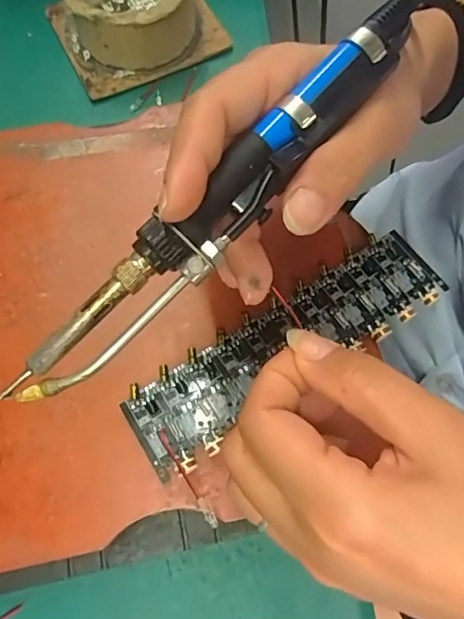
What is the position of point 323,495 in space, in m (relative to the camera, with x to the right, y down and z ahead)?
(0.026, 0.053, 0.154)

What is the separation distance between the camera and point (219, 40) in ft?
1.20

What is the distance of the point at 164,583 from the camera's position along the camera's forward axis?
255 mm

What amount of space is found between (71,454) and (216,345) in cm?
8.2

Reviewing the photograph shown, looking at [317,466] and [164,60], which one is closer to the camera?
[317,466]

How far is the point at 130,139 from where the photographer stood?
0.964ft

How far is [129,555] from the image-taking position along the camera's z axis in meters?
0.24

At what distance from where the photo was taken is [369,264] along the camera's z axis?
10.46 inches

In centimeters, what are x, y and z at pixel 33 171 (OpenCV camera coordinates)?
(-11.2, -8.0, 28.7)

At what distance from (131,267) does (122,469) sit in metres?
0.10

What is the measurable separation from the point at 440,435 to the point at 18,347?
0.19 metres

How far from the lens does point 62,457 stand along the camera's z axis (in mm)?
238

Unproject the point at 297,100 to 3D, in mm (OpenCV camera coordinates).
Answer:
(24, -77, 186)

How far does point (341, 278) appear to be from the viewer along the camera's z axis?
0.26 meters

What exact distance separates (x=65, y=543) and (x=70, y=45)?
0.32m

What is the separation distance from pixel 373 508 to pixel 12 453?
0.542 ft

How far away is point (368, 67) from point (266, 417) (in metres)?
0.13

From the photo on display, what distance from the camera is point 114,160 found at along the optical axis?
0.29 m

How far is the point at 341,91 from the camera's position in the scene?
187mm
